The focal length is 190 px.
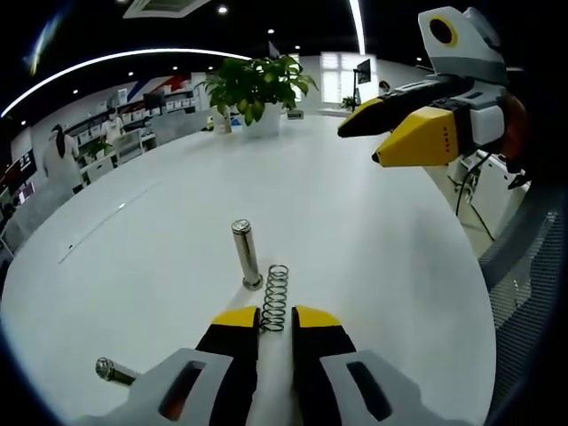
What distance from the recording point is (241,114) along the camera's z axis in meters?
0.539

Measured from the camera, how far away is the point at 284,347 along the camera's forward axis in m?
0.099

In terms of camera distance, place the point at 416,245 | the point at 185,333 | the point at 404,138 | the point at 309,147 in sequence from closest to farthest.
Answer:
the point at 404,138
the point at 185,333
the point at 416,245
the point at 309,147

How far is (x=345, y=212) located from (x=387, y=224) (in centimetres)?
5.4

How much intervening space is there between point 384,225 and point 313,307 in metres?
0.132

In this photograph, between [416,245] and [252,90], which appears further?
[252,90]

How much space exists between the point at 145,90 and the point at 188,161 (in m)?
5.696

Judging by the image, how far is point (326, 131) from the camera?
2.373ft

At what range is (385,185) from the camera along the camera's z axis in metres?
0.281

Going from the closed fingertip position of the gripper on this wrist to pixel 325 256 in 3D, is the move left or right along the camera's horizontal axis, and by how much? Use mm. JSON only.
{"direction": "right", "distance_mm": 37}

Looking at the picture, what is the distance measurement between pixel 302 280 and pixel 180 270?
0.111 meters

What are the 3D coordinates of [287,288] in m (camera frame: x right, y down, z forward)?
(0.006, 0.053, 0.138)

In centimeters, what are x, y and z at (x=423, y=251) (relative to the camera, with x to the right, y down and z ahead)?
(15.1, 3.3, 15.3)

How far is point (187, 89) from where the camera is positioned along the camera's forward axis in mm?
4402

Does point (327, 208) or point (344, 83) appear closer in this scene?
point (327, 208)

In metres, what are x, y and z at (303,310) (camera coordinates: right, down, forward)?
(0.014, 0.053, 0.101)

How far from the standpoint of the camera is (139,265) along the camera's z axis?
0.508 feet

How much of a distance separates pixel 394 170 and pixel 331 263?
30.7 cm

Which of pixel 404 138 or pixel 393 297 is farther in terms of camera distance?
pixel 393 297

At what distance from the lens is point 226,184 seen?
0.303 m

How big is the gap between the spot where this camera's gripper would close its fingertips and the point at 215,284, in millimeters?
63

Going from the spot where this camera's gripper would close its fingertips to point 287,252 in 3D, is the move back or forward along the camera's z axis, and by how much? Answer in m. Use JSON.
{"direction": "forward", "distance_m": 0.054}

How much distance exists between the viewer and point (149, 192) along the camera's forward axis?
31.2 cm

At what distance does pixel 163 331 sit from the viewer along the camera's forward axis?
4.01 inches

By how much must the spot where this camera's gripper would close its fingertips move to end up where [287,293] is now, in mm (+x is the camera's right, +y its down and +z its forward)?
(2, -4, 18)

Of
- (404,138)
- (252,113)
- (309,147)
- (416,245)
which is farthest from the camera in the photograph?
(252,113)
